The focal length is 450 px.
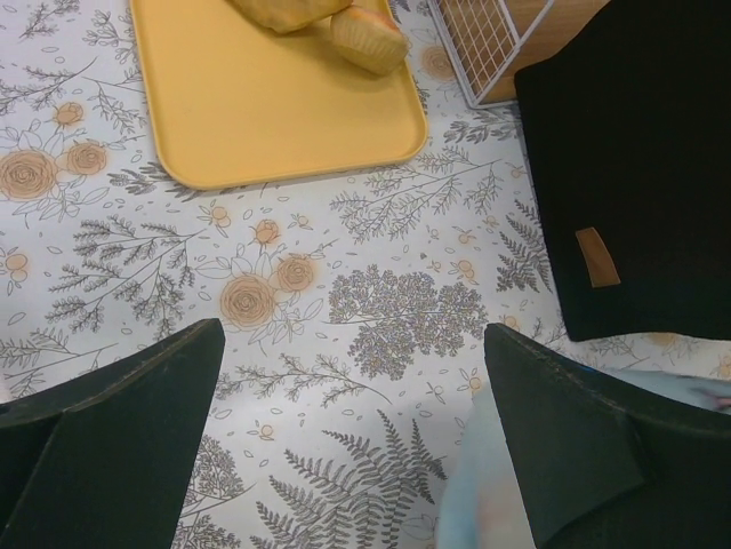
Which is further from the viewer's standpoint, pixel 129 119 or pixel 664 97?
pixel 129 119

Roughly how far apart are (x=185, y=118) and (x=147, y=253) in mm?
113

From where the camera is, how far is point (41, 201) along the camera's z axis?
316 mm

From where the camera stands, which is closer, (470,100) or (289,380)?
(289,380)

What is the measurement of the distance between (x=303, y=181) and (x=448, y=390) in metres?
0.202

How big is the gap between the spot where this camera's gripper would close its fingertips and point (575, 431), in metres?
0.076

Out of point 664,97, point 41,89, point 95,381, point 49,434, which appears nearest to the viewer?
point 49,434

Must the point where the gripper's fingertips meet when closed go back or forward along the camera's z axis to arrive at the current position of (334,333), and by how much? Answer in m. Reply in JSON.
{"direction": "forward", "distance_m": 0.189}

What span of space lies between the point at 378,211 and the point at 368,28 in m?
0.140

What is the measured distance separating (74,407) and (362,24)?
34.8 centimetres

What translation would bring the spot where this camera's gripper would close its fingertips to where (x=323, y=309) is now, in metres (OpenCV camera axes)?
(-0.023, 0.005, 0.192)

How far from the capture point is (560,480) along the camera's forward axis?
95 millimetres

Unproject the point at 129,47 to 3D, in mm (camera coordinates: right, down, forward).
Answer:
(-184, -187, 359)

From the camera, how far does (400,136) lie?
389 mm

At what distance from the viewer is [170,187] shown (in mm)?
339

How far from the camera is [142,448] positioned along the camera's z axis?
0.096 metres

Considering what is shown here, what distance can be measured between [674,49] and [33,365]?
1.527 ft

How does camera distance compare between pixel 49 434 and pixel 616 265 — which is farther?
pixel 616 265

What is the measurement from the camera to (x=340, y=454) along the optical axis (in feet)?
1.043

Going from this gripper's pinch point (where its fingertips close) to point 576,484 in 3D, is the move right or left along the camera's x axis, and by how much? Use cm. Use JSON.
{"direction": "right", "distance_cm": 4.5}

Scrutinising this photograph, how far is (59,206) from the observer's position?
318mm

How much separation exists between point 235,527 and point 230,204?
0.228 meters

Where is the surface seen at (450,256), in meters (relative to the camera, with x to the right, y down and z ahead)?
(0.079, -0.018, 0.376)

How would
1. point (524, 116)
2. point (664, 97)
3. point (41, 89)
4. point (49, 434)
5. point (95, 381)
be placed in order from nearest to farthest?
point (49, 434) < point (95, 381) < point (664, 97) < point (41, 89) < point (524, 116)

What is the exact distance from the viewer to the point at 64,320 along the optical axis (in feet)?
0.985

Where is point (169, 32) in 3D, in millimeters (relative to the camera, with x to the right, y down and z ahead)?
(-155, -203, 366)

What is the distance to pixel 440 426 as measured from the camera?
33.9 centimetres
